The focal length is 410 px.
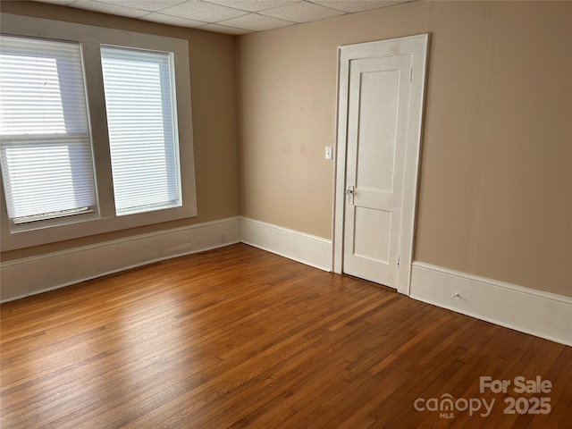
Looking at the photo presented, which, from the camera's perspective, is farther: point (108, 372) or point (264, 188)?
point (264, 188)

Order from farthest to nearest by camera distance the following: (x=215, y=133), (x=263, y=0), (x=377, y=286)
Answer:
(x=215, y=133)
(x=377, y=286)
(x=263, y=0)

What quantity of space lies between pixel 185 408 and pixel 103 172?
2.60 m

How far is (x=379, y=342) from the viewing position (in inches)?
115

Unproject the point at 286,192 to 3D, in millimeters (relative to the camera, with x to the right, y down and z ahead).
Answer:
(5, -250, 4676)

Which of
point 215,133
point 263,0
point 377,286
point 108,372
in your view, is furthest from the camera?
point 215,133

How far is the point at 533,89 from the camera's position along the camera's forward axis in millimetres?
2785

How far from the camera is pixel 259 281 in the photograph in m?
4.03

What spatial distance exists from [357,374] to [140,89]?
3.39m

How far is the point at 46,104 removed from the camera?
11.8ft

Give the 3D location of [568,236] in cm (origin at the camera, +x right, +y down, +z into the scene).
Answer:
(191, 15, 277)

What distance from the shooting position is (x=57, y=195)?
3.79m

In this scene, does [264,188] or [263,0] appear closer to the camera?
[263,0]

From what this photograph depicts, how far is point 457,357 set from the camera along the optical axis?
107 inches

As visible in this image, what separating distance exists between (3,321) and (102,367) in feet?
4.07

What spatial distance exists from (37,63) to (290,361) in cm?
323

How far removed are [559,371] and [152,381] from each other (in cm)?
254

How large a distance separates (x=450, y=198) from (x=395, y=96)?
991 mm

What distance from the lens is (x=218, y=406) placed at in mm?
2273

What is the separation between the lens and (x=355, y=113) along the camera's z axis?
12.6ft

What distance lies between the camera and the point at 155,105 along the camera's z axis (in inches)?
170

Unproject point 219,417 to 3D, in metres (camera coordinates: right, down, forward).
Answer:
(-0.36, 1.09, 2.19)
